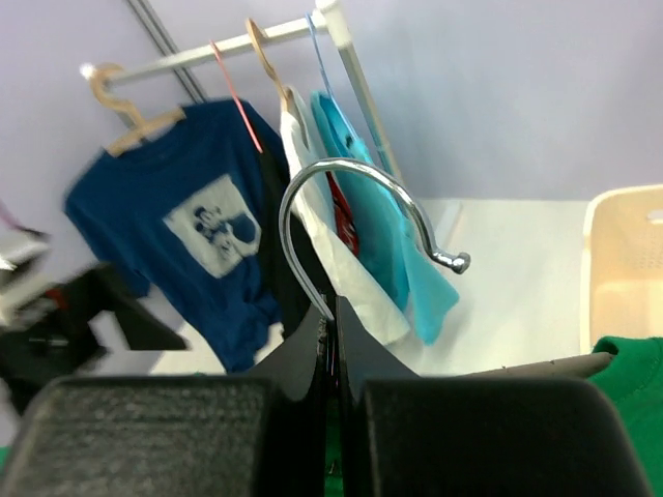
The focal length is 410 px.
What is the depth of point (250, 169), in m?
0.903
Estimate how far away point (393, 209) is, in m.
0.501
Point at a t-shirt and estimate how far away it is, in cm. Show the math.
Location: (169, 211)
Edges: (143, 145), (255, 351)
Apparent size = √((255 − 143)² + (351 − 145)²) = 234 px
Physical size ≈ 47.1 cm
Depth = focal length × physical size ÷ apparent size = 410 × 47.1 ÷ 234 = 82.5 cm
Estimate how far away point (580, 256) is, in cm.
71.6
